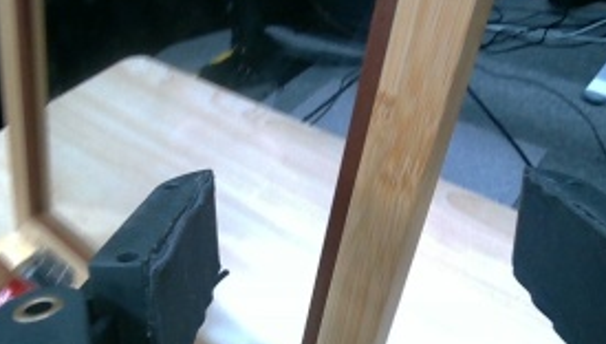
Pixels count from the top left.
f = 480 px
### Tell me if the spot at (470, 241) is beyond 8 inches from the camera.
Yes.

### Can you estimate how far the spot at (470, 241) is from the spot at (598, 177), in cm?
107 centimeters.

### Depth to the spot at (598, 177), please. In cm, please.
119 centimeters.

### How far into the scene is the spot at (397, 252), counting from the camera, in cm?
12 centimeters.

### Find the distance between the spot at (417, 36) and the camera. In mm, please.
108 millimeters.

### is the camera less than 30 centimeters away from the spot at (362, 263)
Yes.

